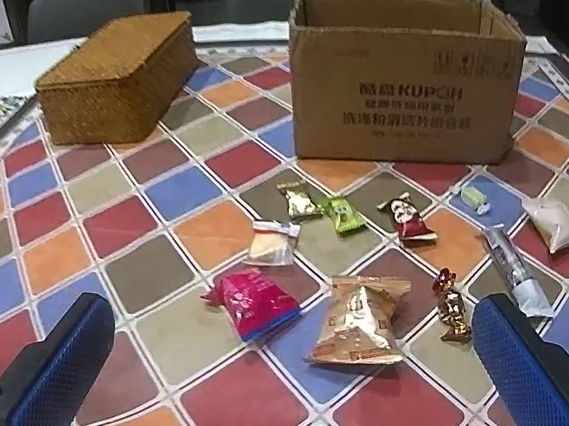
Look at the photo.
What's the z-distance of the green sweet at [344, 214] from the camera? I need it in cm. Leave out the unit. 38.5
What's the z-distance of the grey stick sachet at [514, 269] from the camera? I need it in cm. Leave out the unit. 31.6
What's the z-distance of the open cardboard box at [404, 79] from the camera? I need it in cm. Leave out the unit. 39.7
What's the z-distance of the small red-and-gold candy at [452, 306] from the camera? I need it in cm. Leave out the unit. 29.5
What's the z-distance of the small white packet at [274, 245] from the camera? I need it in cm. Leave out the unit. 36.3
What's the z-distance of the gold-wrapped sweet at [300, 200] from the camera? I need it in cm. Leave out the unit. 40.8
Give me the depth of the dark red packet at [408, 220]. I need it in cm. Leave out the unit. 36.5
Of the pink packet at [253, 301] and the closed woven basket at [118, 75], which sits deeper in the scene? closed woven basket
